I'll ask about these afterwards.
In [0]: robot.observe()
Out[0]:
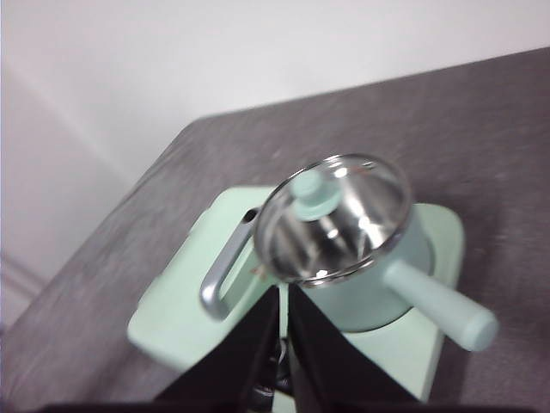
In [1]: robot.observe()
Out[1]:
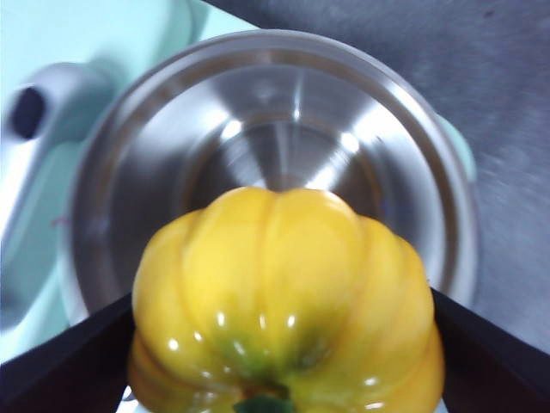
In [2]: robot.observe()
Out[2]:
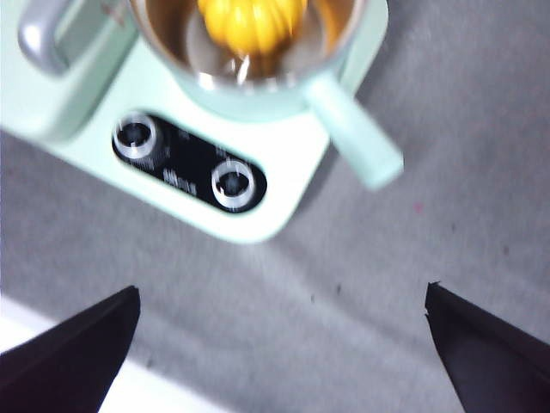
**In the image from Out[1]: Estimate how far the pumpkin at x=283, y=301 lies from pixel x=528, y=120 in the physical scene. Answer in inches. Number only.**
10.4

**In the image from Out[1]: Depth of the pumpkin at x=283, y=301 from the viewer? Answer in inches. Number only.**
3.0

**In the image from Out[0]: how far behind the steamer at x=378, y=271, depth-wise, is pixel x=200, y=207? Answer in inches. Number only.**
18.0

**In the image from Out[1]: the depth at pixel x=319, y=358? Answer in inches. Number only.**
2.9

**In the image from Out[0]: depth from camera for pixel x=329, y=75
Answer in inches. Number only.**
32.8

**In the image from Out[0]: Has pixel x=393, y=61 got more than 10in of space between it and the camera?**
Yes

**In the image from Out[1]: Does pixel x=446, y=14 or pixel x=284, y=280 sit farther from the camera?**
pixel x=446, y=14

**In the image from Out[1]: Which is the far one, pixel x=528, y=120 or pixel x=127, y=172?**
pixel x=528, y=120

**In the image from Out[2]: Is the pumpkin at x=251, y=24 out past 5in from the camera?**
Yes

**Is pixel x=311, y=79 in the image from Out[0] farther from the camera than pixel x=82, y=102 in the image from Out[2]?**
Yes

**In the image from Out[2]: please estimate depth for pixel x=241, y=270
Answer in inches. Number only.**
14.4

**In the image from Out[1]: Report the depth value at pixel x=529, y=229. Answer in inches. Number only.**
10.7

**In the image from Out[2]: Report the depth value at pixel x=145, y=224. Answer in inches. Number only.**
14.5

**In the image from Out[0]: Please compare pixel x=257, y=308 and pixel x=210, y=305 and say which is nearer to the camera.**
pixel x=257, y=308

